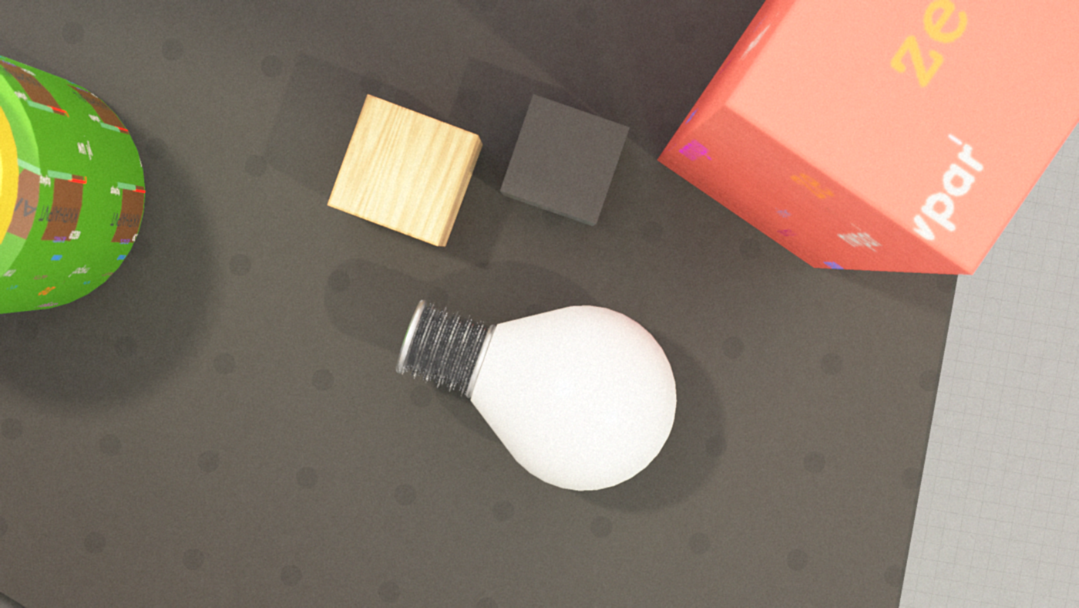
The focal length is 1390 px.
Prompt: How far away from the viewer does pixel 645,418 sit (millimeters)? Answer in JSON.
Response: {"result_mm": 426}

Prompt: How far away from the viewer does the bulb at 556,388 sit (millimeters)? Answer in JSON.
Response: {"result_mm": 421}

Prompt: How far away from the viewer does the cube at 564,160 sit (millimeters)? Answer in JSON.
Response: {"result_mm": 443}

